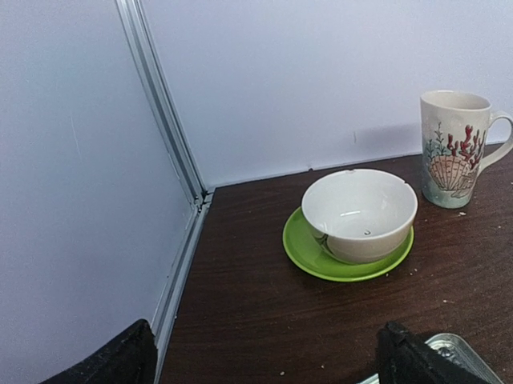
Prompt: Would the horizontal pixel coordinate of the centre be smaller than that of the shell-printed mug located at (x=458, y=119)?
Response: yes

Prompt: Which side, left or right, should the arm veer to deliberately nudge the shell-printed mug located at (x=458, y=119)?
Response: right

